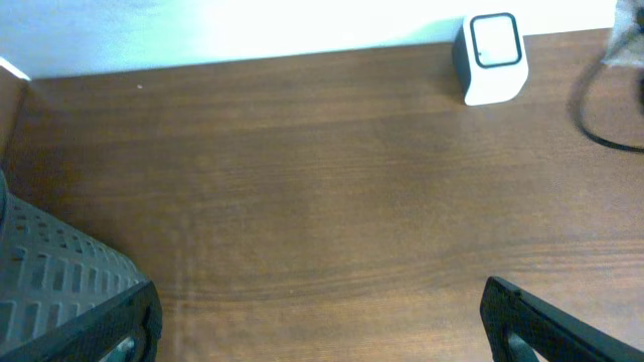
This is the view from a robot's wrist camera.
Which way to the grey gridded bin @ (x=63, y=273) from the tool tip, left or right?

From what I can see, left.

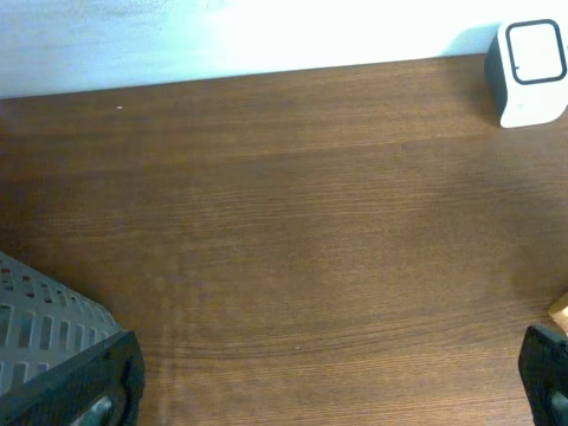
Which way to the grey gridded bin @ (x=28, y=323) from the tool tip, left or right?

From what I can see, left.

